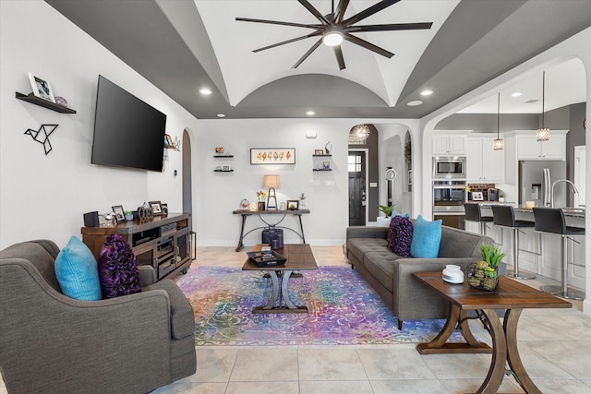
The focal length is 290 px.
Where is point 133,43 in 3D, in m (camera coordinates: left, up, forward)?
(1.64, 1.56, 2.98)

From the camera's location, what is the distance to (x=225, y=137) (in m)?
6.08

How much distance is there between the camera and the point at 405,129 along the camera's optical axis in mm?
7363

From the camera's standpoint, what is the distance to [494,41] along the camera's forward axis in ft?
9.48

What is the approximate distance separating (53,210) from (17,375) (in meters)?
1.51

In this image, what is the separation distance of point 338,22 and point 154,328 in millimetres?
2544

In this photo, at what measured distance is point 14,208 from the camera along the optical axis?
212 centimetres

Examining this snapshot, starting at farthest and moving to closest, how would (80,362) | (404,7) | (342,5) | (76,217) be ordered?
(404,7)
(76,217)
(342,5)
(80,362)

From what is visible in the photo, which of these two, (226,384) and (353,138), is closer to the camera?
(226,384)

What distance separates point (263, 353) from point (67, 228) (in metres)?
2.04

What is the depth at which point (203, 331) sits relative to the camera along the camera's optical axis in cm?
247

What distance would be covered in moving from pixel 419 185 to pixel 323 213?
2033mm

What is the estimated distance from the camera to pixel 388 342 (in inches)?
89.7

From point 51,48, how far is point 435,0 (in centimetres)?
367

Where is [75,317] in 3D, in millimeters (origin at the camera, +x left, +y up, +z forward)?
(1075, -590, 1435)

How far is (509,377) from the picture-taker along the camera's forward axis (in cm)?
185

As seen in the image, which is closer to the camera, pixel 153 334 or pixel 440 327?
pixel 153 334

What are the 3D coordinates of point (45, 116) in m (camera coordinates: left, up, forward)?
(2.02, 0.65, 2.37)

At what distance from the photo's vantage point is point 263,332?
2445 millimetres

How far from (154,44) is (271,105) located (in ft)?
7.83

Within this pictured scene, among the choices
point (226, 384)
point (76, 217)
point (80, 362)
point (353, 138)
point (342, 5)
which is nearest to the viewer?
point (80, 362)

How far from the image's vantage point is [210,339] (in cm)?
235

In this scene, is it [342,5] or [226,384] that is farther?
[342,5]
